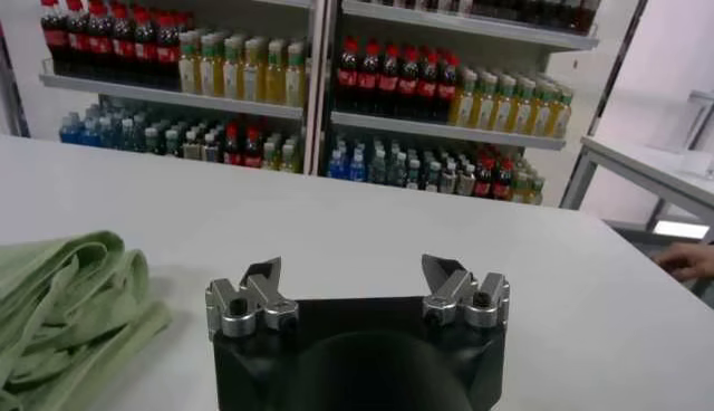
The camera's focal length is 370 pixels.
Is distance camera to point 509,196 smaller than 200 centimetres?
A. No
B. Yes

B

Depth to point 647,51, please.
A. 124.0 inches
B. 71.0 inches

B

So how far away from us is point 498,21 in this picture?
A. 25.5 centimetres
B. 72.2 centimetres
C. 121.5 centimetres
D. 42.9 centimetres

C

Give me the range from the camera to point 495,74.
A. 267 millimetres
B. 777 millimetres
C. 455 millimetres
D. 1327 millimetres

D

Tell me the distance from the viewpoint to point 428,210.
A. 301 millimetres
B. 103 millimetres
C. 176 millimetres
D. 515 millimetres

D

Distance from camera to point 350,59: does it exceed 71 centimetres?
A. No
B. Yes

B

